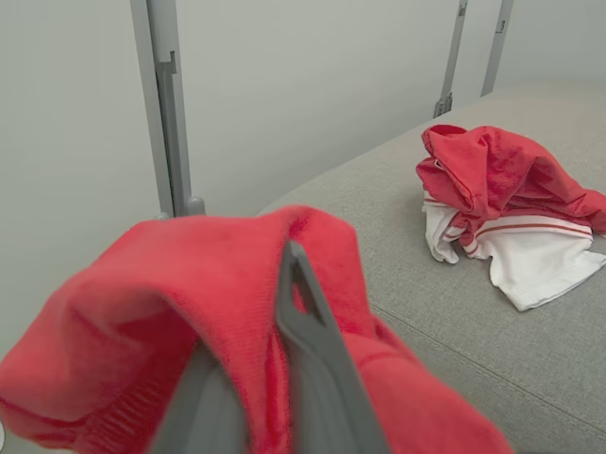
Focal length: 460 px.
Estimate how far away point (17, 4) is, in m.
0.517
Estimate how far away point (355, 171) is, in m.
0.680
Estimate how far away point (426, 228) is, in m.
0.484
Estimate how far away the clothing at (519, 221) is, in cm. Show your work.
Actual size ≈ 20.0 cm
Endpoints: (422, 161), (597, 269)
Size in pixels = √((597 - 422)² + (269 - 161)²) = 206 px
Depth = focal length · actual size / size in pixels = 460 · 20.0 / 206 = 44.7 cm
